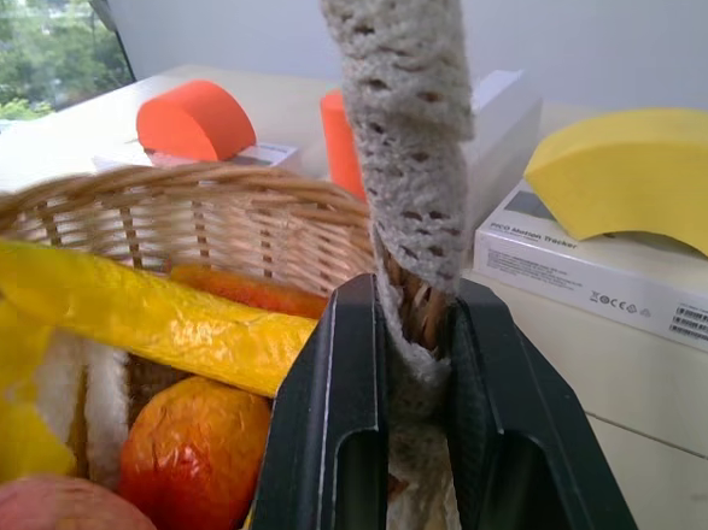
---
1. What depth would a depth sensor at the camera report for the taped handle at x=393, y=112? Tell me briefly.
Depth: 62 millimeters.
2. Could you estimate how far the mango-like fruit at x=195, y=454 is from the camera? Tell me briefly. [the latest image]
Approximately 158 millimeters.
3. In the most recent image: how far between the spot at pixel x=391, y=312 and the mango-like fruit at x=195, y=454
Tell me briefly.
Around 120 millimeters, point to point.
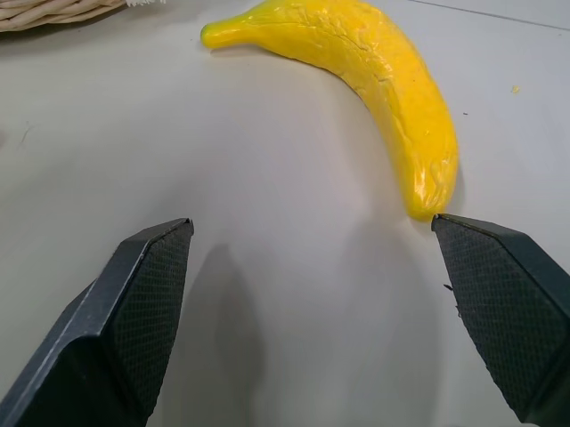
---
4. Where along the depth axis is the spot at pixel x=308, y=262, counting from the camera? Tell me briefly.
Maybe 115 millimeters.
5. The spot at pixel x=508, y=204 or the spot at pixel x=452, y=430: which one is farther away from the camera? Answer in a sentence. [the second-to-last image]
My answer is the spot at pixel x=508, y=204.
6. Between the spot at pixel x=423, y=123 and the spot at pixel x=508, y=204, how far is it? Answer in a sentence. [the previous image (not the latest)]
It comes to 265 millimeters.
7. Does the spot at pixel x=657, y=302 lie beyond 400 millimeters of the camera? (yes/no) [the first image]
No.
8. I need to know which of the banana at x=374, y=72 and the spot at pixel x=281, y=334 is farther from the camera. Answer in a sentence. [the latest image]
It's the banana at x=374, y=72.
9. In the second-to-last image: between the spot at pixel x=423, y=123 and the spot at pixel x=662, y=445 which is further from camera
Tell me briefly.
Looks like the spot at pixel x=662, y=445.
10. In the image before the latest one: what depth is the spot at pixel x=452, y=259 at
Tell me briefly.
67 millimeters or so.
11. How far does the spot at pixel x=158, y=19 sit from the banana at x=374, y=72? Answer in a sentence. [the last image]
My estimate is 146 millimeters.
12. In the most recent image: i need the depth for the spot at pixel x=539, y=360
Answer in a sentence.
It's roughly 61 millimeters from the lens.
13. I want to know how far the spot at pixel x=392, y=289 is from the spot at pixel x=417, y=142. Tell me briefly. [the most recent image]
About 51 millimeters.
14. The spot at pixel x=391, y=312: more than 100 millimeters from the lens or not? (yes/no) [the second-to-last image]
No.
